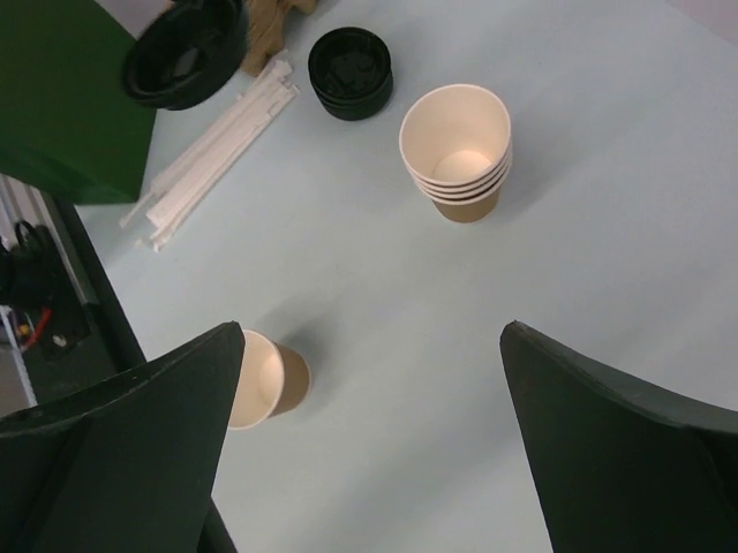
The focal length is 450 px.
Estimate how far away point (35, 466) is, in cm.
6.0
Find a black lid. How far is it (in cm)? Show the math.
Position in the image: (349, 66)
Opposite edges: (346, 27), (355, 119)
Apparent size = √((355 − 346)² + (119 − 27)²) = 92 px
Physical size ≈ 9.9 cm
Depth = focal length × physical size / apparent size = 450 × 9.9 / 92 = 48.4 cm
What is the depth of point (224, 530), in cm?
46.7
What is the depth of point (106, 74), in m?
0.548
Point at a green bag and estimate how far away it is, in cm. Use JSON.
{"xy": [75, 138], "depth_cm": 50.9}
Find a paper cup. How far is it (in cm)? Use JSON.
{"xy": [457, 129], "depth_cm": 41.0}
